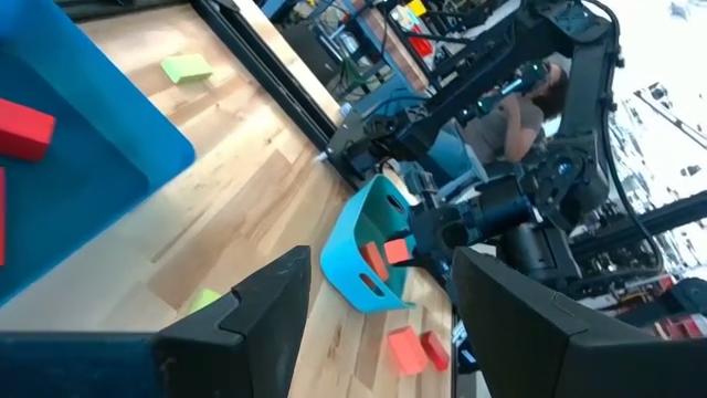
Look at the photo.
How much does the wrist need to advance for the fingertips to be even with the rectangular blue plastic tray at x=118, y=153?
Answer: roughly 24.3 cm
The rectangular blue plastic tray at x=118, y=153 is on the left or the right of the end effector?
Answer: left
